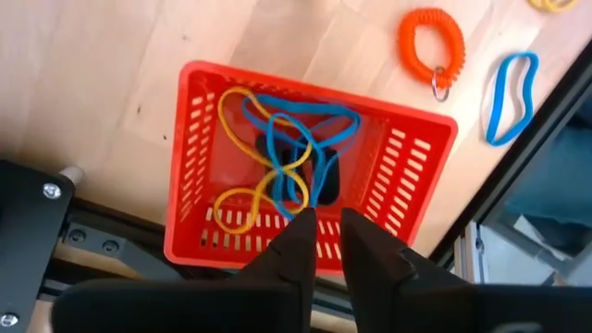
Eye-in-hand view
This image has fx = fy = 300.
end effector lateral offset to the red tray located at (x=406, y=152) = right by 6.3 centimetres
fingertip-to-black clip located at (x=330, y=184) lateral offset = right by 1.2 centimetres
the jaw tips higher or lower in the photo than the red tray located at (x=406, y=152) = lower
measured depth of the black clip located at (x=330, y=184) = 21.4 centimetres
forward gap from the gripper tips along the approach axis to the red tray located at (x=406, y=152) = 10.0 centimetres
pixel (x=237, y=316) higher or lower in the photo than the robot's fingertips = lower
